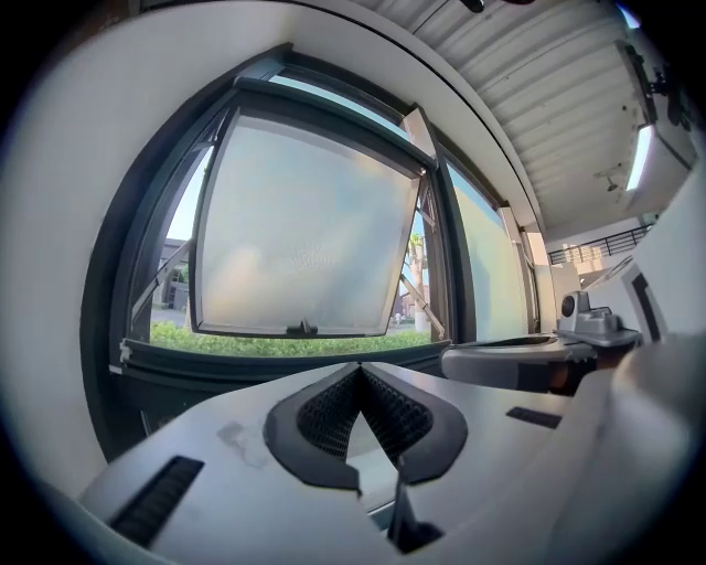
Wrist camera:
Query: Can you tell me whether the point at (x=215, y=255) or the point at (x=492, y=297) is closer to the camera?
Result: point at (x=215, y=255)
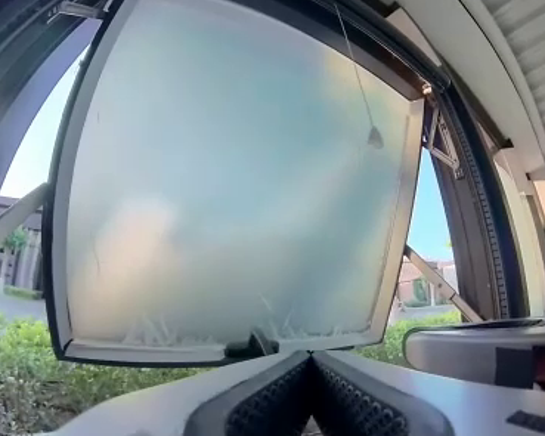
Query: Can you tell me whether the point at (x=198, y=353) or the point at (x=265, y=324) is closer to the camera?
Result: point at (x=198, y=353)
